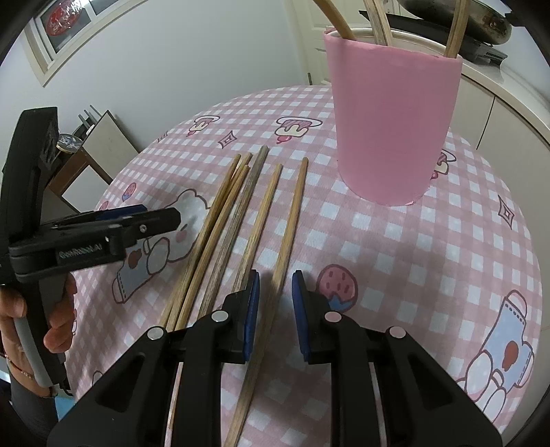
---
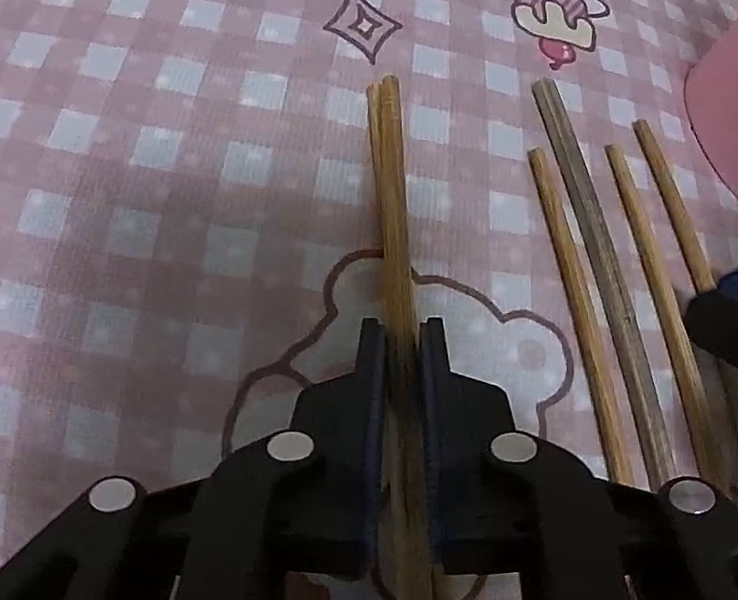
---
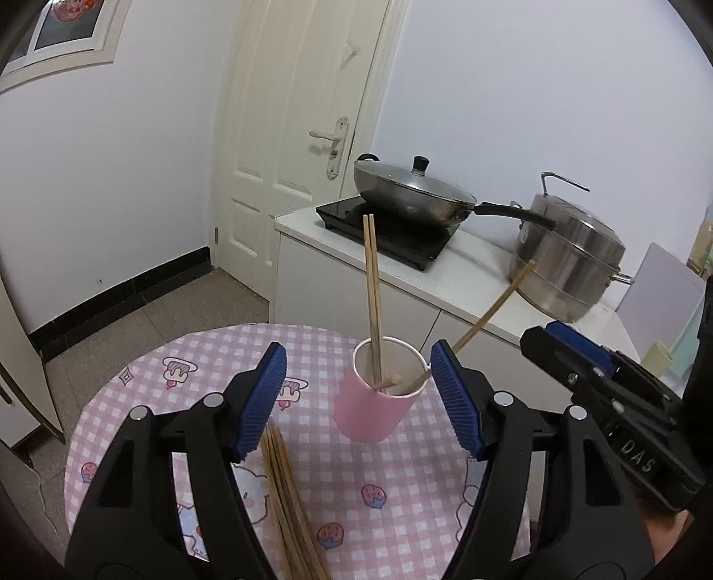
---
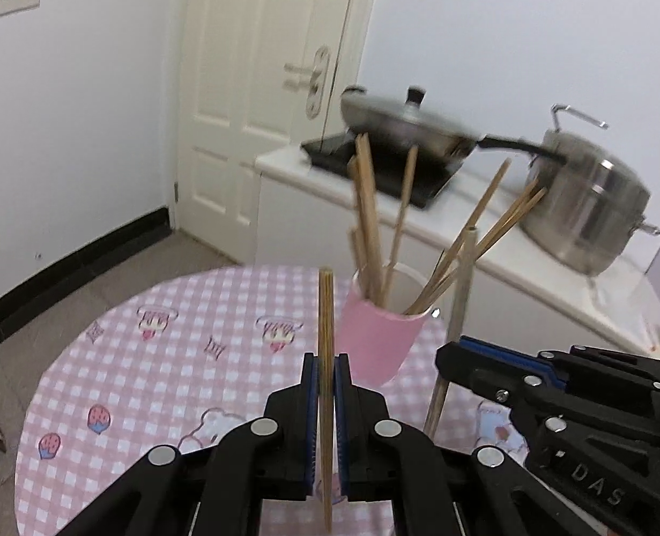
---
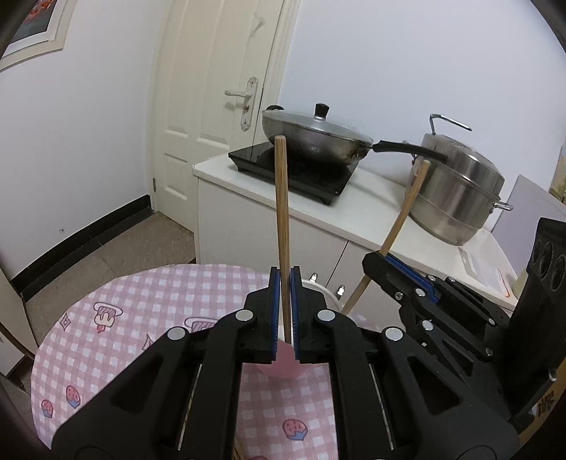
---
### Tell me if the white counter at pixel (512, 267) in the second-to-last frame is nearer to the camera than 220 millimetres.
no

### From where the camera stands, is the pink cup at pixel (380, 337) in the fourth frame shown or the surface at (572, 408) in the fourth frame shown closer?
the surface at (572, 408) in the fourth frame shown

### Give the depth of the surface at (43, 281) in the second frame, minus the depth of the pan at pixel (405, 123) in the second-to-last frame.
-429 millimetres

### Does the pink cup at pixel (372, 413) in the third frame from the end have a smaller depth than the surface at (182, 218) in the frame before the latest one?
yes

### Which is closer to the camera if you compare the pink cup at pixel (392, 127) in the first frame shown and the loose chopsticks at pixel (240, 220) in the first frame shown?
the pink cup

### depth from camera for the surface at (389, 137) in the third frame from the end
875 millimetres

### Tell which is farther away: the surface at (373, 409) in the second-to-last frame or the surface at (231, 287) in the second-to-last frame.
the surface at (231, 287) in the second-to-last frame

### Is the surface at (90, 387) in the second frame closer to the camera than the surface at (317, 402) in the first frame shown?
no

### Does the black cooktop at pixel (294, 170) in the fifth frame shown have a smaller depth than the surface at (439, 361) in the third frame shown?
no

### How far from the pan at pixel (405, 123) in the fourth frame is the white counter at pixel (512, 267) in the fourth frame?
311 millimetres

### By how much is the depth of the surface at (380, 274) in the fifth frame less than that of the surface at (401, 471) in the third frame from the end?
120 millimetres

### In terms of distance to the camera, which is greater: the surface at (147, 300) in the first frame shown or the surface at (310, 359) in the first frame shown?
the surface at (147, 300) in the first frame shown

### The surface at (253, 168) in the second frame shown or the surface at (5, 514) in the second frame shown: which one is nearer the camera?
the surface at (5, 514) in the second frame shown

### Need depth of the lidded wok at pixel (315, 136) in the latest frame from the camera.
459 millimetres

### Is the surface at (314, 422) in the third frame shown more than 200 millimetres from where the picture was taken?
yes

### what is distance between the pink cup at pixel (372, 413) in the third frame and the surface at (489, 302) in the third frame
363 millimetres

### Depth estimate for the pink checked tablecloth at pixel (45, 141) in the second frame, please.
129 millimetres

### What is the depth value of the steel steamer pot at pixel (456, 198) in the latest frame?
393 millimetres

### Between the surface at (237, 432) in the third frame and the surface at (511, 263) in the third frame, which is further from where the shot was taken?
the surface at (511, 263) in the third frame

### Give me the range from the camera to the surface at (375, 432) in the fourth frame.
75 millimetres

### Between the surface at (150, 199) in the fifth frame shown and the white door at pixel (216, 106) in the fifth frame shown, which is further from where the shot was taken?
the surface at (150, 199) in the fifth frame shown

